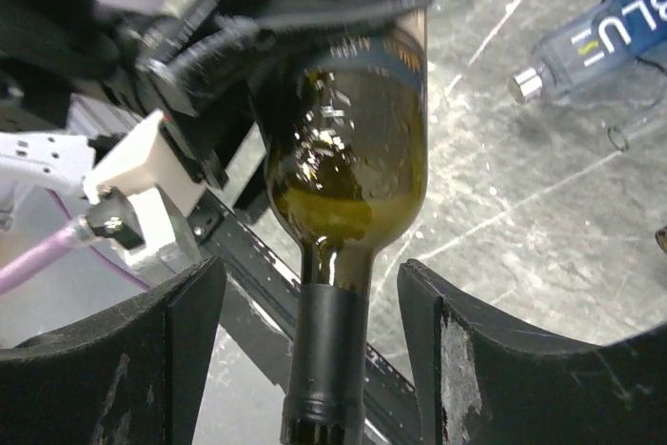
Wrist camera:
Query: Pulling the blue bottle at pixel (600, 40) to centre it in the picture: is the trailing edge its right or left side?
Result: right
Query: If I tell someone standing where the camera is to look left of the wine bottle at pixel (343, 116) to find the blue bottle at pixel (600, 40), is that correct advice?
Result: no
